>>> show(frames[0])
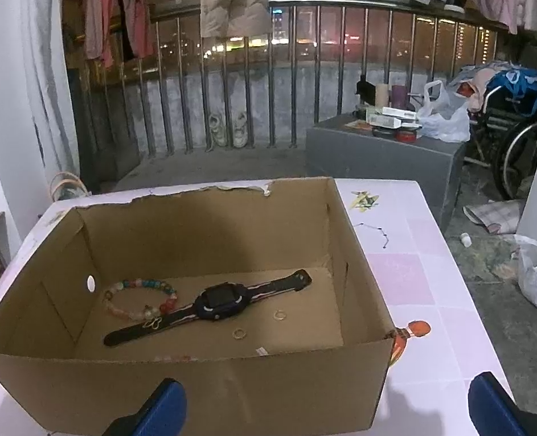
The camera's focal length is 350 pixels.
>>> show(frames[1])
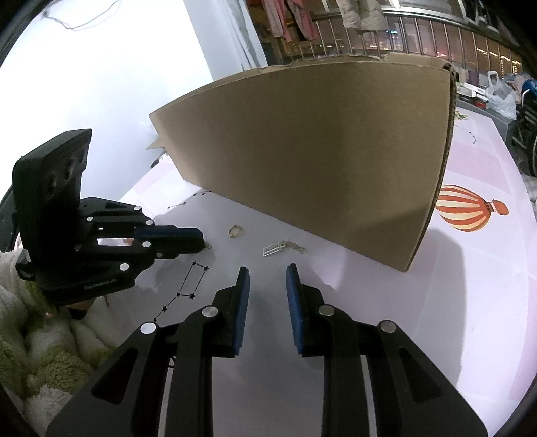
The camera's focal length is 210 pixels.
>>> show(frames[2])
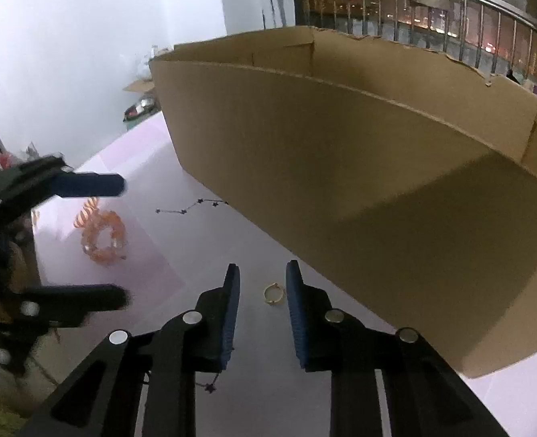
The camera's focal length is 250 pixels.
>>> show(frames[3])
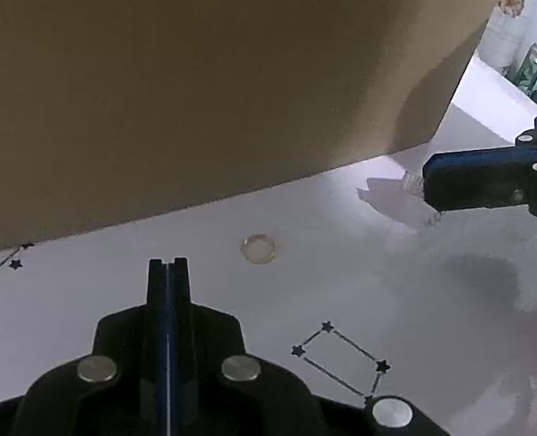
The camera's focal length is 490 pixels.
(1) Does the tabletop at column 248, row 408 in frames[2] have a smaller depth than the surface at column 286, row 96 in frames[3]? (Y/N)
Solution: Y
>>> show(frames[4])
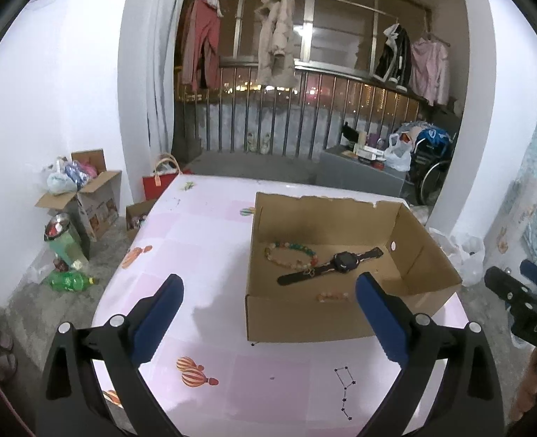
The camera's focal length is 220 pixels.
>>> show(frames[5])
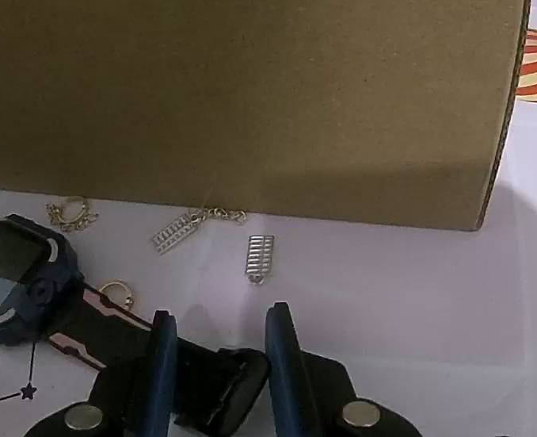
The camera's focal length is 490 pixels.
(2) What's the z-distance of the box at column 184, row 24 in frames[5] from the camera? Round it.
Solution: 10 cm
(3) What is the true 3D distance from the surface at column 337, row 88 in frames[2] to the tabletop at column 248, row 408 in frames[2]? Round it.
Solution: 14 cm
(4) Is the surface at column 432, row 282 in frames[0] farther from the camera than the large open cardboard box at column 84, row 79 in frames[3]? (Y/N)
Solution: Y
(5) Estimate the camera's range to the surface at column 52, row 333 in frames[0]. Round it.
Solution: 29 cm
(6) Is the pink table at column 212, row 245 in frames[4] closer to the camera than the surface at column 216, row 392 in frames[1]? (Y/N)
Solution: N
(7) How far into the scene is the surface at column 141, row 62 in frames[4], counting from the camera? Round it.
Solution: 84 cm
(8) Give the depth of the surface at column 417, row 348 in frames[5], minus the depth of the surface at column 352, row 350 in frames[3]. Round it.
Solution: -5 cm
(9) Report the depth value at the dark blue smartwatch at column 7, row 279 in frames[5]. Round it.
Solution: 14 cm
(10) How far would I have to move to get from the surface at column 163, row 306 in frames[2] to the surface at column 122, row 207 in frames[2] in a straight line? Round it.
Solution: 12 cm
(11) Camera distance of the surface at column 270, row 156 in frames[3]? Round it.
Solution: 19 cm
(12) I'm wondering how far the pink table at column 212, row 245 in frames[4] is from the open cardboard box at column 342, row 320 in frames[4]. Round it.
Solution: 28 cm
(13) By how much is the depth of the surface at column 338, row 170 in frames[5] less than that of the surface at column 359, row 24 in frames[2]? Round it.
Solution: 146 cm
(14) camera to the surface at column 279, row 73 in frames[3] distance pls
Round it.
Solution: 16 cm
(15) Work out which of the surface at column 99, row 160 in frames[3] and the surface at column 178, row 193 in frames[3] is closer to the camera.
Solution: the surface at column 99, row 160 in frames[3]
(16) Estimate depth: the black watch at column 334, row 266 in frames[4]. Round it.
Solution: 37 cm
